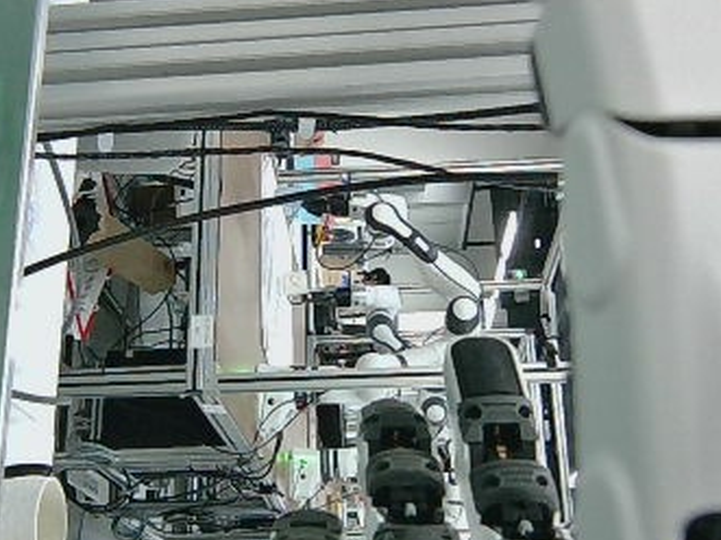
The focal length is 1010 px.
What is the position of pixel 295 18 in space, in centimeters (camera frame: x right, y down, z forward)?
(-3.3, -12.4, 50.3)

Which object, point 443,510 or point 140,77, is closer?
point 443,510

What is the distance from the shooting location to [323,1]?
0.503 metres

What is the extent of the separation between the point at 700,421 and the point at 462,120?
51.3cm

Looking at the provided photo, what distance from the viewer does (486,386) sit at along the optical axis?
245 mm

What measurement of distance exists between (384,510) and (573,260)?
149 millimetres

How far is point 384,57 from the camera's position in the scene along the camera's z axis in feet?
1.633

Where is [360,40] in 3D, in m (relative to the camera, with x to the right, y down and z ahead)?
(0.000, -0.112, 0.496)

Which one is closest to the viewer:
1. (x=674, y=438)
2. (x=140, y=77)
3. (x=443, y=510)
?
(x=674, y=438)

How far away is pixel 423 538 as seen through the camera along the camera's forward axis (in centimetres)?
19.1

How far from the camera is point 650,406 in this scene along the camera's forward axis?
2.60 inches

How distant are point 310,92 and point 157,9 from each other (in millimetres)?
89

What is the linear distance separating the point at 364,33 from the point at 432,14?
0.035 meters

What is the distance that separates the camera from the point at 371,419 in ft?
0.752

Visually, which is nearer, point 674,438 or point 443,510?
point 674,438

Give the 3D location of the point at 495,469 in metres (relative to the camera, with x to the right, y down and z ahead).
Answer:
(0.029, 0.043, 0.217)

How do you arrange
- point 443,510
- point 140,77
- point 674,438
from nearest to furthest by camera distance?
point 674,438 → point 443,510 → point 140,77

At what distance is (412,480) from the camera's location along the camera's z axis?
212mm

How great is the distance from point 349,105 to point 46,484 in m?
0.556

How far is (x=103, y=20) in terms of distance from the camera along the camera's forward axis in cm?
51.2

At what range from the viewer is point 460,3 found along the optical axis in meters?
0.503
